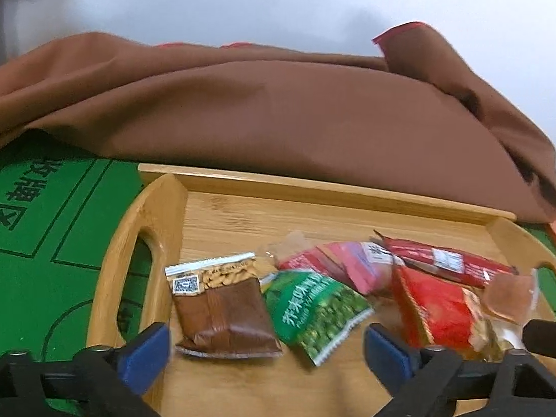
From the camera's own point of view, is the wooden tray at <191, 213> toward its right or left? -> left
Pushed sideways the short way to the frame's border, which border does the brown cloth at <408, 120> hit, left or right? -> right
